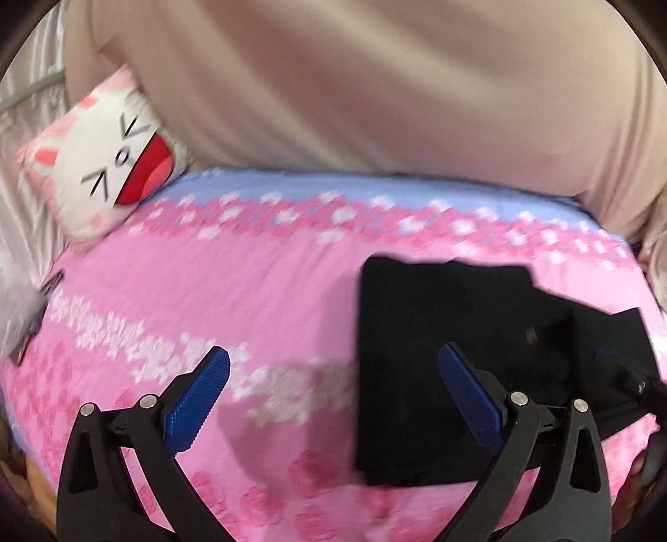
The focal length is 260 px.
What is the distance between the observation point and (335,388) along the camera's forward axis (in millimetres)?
201

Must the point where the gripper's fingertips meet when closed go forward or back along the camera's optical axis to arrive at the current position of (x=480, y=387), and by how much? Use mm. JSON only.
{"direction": "back", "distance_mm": 57}

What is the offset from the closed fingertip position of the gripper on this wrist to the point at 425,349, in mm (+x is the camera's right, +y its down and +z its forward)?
(74, 27, 57)

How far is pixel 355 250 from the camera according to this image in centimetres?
32.6

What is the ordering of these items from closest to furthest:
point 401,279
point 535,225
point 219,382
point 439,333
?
1. point 219,382
2. point 439,333
3. point 401,279
4. point 535,225

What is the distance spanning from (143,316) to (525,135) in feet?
1.975

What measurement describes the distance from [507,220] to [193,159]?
0.688 meters

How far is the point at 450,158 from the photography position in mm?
372

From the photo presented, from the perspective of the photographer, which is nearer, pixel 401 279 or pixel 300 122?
pixel 401 279

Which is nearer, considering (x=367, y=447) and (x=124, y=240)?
(x=367, y=447)

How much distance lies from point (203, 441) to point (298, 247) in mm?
254

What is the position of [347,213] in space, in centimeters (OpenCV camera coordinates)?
(2.4, -8.8, 38.7)

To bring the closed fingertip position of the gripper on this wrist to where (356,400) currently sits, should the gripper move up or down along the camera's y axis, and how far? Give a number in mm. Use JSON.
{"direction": "down", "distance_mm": 72}

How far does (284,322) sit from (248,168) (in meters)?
0.397

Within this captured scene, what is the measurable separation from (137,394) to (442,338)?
296mm

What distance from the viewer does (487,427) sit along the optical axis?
0.061m

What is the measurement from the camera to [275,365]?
21.7 cm

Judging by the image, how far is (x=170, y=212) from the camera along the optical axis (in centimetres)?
42.4

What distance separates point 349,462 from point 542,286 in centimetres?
32.3

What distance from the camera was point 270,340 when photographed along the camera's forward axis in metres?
0.235

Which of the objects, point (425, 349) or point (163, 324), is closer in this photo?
point (425, 349)

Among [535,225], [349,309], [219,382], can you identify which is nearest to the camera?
[219,382]

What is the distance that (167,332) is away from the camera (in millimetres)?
237

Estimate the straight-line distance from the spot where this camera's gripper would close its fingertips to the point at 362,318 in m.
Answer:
0.087

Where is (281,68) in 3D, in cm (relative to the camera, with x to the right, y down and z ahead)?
(-7.7, -30.7, 29.4)

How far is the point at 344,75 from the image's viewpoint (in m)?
0.279

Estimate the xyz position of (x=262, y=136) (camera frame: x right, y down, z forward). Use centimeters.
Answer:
(-13.0, -25.1, 42.1)
